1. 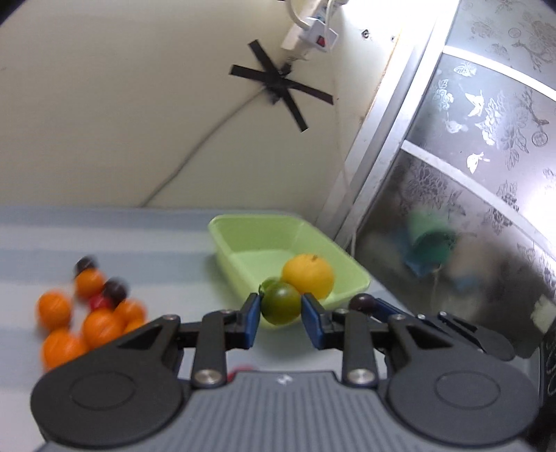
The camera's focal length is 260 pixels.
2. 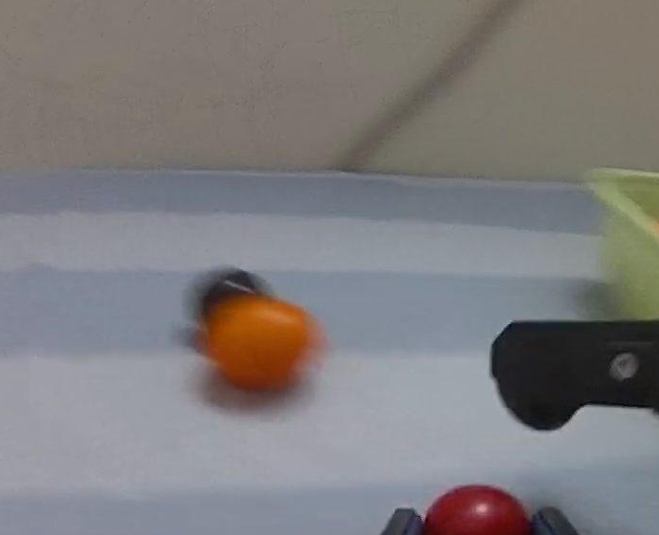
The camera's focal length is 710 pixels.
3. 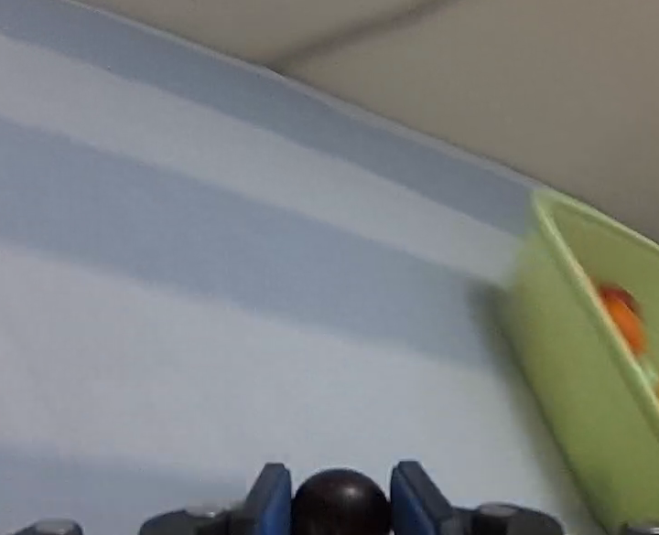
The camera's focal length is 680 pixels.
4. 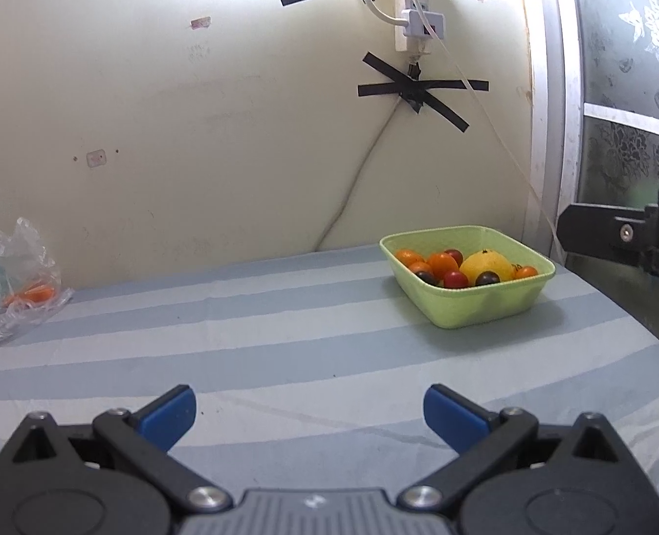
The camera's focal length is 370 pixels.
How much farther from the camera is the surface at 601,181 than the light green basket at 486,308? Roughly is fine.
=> 15 centimeters
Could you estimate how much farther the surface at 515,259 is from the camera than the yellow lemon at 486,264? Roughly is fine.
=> 6 centimeters
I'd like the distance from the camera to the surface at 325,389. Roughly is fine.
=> 29 centimeters
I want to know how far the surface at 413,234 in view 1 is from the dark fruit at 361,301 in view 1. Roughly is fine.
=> 39 centimeters
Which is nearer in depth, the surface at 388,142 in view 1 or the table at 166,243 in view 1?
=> The table at 166,243 in view 1
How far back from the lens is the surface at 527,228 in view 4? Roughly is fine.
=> 65 centimeters
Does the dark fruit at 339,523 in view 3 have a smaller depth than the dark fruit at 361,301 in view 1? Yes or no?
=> Yes
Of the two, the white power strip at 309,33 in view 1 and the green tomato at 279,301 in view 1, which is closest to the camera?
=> The green tomato
